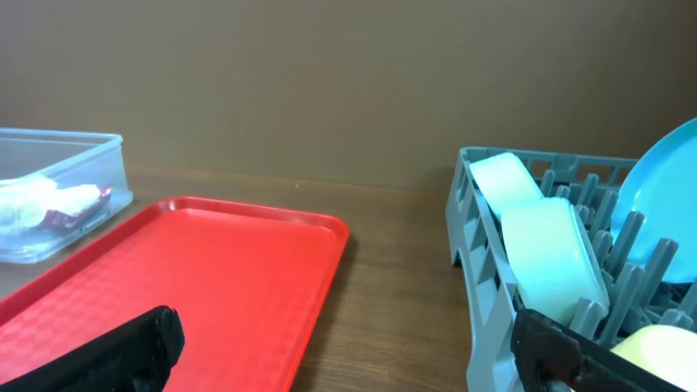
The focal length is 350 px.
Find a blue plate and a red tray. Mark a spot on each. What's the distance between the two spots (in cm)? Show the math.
Blue plate: at (659, 186), depth ~ 39.7 cm
Red tray: at (233, 261), depth ~ 42.0 cm
Gap across the image ~ 49.8 cm
Depth gap = 42.0 - 39.7 = 2.3 cm
Straight-line distance = sqrt(gap across the image**2 + depth gap**2) = sqrt(49.8**2 + 2.3**2) = 49.9 cm
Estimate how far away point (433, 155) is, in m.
0.59
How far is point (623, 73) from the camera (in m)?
0.50
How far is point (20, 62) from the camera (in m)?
0.65
